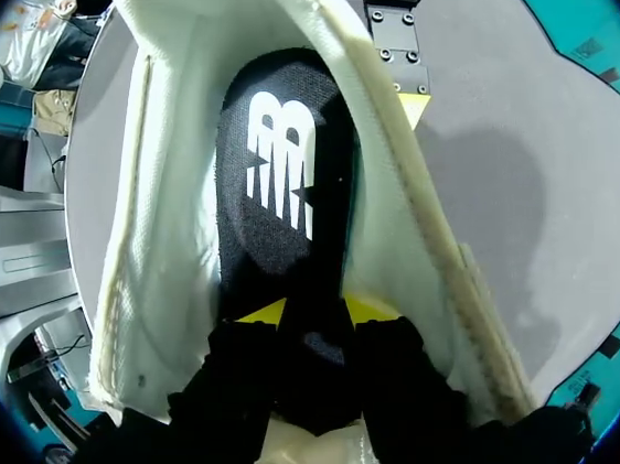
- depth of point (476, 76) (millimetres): 103
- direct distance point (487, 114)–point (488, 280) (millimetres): 110
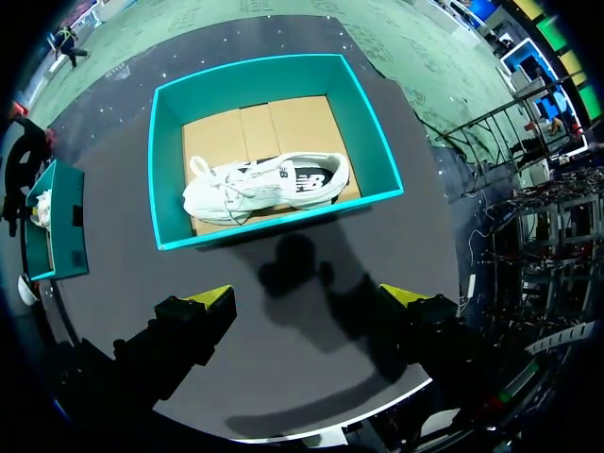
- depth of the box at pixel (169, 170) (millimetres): 285
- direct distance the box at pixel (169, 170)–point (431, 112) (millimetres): 2120
